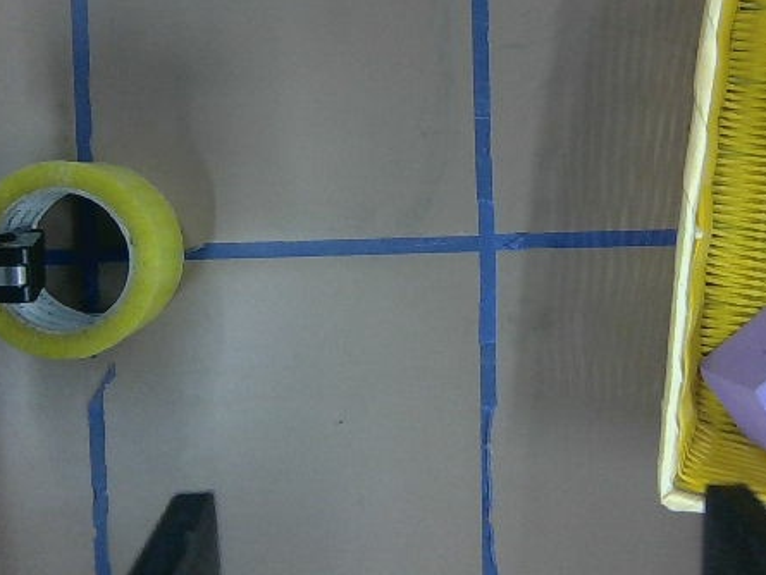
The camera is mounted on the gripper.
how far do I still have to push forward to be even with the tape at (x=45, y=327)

28.9 centimetres

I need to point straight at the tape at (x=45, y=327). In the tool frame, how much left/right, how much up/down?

21.1 centimetres left; 3.1 centimetres down

